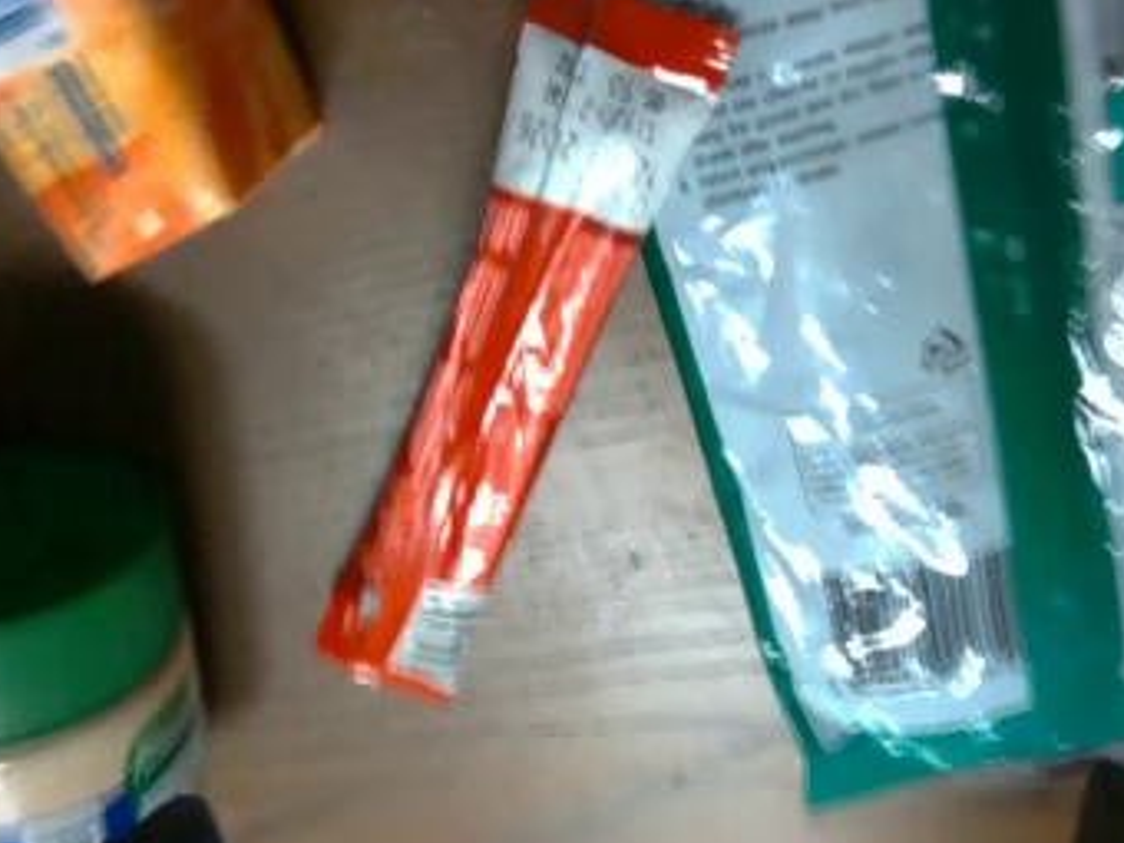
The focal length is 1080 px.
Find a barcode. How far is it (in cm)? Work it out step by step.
Location: (923, 623)
Edge pixels: (834, 635), (1014, 609)
Size in pixels = sqrt((1014 - 834)**2 + (635 - 609)**2) = 182 px
Actual size ~ 3.6 cm
Depth = focal length * actual size / size in pixels = 1080 * 3.6 / 182 = 21.4 cm
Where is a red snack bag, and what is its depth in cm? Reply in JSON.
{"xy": [623, 61], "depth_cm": 16.6}
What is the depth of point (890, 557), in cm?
21.1
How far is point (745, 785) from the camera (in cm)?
26.2
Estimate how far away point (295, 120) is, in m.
0.167
